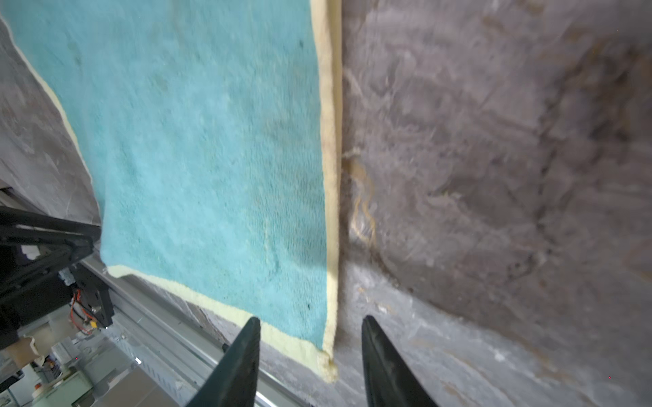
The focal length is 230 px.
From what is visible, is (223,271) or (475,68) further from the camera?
(223,271)

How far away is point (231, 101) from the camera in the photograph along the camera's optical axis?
107 millimetres

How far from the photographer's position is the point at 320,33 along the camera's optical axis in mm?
86

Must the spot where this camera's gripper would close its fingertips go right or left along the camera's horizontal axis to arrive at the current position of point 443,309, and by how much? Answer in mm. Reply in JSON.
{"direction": "right", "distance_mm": 61}

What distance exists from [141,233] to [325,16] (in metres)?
0.188

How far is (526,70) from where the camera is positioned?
0.069 metres

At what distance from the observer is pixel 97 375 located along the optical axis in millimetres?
528

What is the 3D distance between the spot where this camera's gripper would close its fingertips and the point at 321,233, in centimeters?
3.9

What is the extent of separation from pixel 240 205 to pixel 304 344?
8.8cm

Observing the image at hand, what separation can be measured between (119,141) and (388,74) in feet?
0.579

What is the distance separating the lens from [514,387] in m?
0.098

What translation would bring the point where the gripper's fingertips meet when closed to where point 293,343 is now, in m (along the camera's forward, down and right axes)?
(0.048, 0.034, -0.010)

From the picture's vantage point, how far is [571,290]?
8.0 centimetres

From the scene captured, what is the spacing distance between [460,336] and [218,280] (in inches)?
5.56

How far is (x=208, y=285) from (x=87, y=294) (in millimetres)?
292

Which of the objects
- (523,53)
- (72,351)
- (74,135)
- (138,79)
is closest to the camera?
(523,53)

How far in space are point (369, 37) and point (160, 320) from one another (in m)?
0.313

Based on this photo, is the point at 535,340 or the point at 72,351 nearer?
the point at 535,340

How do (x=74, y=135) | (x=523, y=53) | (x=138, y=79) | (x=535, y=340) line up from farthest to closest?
1. (x=74, y=135)
2. (x=138, y=79)
3. (x=535, y=340)
4. (x=523, y=53)

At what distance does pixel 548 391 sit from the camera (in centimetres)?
9.2

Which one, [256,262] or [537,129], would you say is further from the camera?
[256,262]

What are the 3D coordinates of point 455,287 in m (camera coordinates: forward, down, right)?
(0.097, 0.035, 0.062)

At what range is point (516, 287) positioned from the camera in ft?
0.285

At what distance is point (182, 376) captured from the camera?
0.869ft

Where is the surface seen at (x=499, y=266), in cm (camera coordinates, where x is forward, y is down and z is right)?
(8.8, 2.4, 7.3)

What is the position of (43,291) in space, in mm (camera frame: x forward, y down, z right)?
(299, 114, -352)

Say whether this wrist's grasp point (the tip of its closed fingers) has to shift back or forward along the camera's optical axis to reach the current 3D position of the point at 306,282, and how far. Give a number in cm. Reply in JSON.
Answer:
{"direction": "forward", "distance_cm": 2.9}
